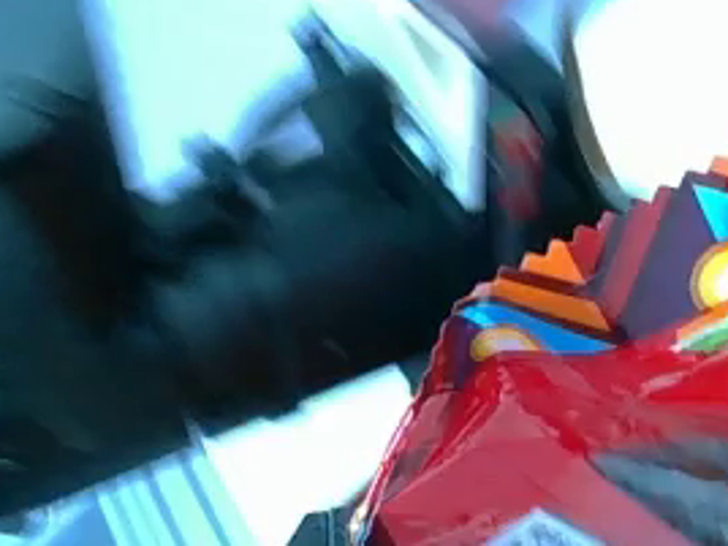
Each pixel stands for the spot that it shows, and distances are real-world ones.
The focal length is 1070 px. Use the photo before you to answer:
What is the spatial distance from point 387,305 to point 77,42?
93 mm

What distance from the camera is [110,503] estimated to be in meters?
0.74

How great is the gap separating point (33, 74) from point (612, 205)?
5.33 inches

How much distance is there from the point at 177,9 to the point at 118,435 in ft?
1.39

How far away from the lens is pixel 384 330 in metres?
0.23

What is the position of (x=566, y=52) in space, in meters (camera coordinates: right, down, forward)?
(0.039, -0.042, 0.213)

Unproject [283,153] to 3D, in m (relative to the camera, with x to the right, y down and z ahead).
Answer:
(-0.017, -0.025, 0.229)

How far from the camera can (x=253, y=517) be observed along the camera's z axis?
2.188 feet

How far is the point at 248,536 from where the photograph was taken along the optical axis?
663 mm

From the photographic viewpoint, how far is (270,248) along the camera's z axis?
0.22 m

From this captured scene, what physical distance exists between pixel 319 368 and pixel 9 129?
0.10m

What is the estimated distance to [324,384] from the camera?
229 millimetres

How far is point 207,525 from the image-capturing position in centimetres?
68.2

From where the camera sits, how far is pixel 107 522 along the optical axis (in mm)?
738

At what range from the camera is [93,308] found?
0.609 feet

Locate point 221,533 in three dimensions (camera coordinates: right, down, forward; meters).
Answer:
(-0.092, 0.168, 0.673)
